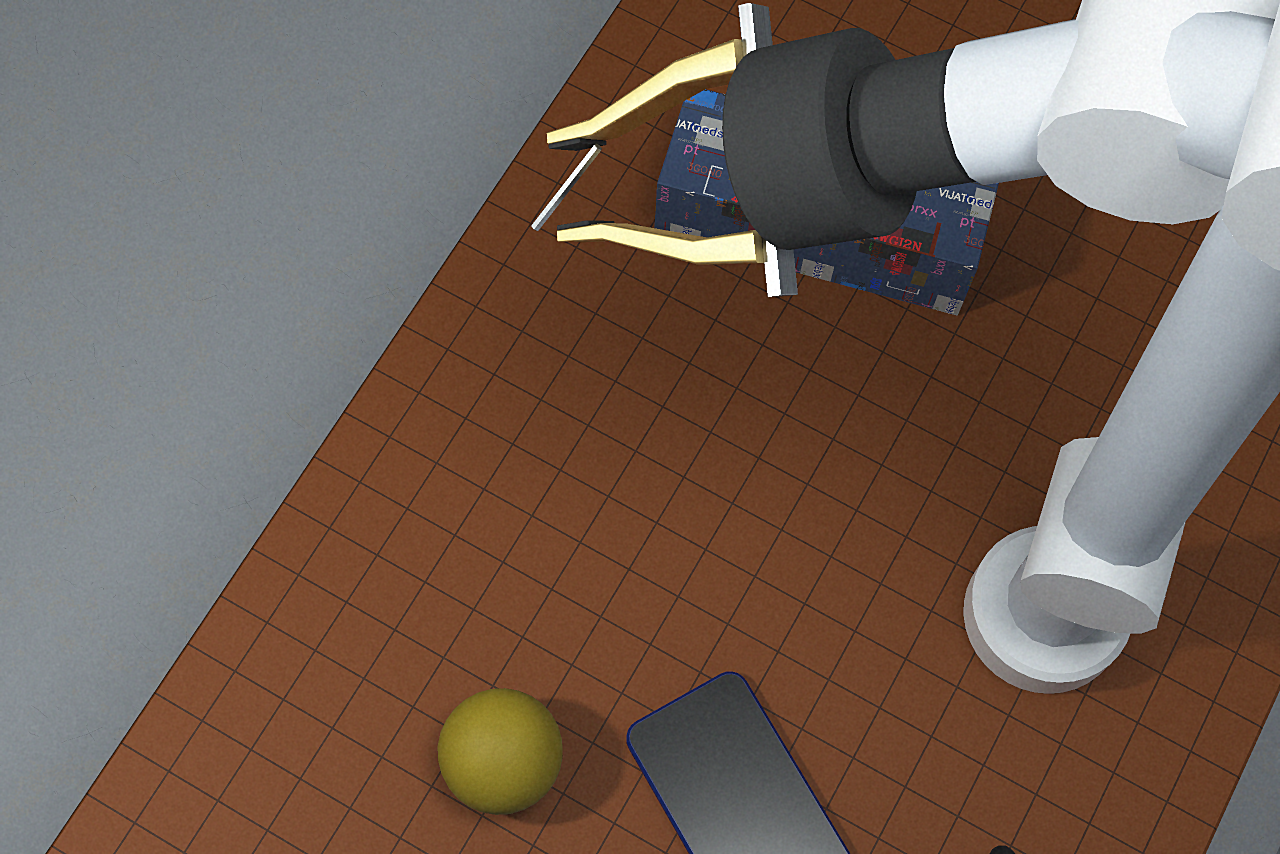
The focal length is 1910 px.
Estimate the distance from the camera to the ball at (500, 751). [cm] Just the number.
98.6
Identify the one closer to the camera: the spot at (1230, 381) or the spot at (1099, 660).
spot at (1230, 381)
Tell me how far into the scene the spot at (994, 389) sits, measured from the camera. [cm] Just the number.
113.5
